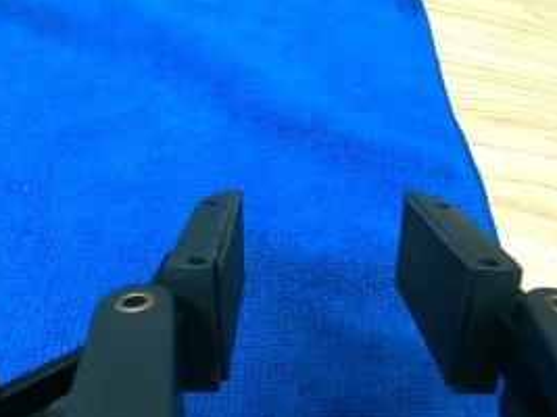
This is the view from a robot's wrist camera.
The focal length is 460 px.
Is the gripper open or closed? The gripper is open, with a clear gap between its two fingers.
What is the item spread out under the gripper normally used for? It looks like a towel or cleaning cloth, which is normally used for wiping or drying things.
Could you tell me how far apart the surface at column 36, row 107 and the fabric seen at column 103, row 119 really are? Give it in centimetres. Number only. 2.9
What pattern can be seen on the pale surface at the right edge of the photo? It has a light wood-grain pattern.
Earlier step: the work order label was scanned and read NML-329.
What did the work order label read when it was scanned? The work order label read NML-329.
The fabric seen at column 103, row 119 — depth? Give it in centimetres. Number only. 17.6
